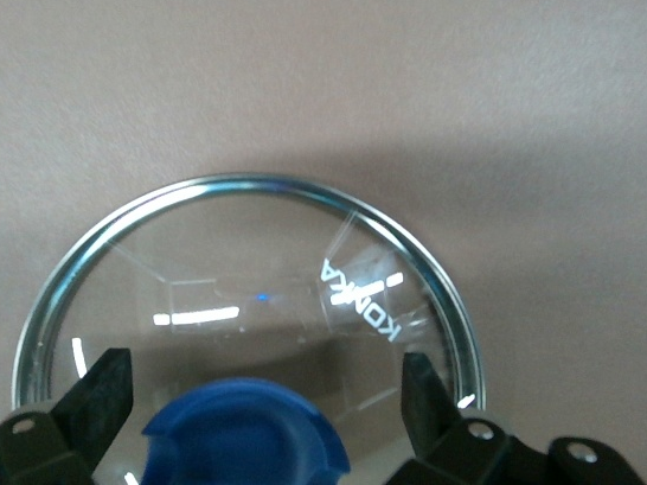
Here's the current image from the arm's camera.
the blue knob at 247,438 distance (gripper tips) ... 3.0 cm
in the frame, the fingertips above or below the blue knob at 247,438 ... above
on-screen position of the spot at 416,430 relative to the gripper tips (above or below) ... below
